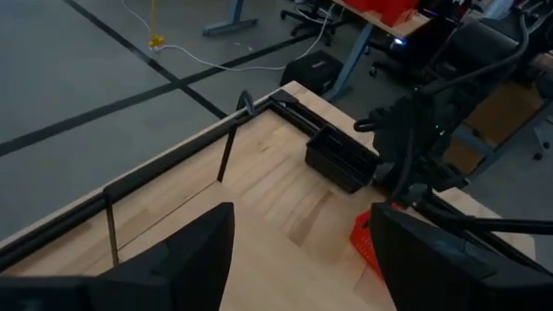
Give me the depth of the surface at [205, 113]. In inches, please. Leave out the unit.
84.5
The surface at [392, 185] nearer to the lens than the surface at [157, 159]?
Nope
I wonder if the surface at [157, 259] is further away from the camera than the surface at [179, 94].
Nope
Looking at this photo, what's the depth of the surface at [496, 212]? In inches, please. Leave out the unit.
92.6
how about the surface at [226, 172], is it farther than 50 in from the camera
Nope
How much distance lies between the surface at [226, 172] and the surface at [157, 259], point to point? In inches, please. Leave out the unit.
21.8
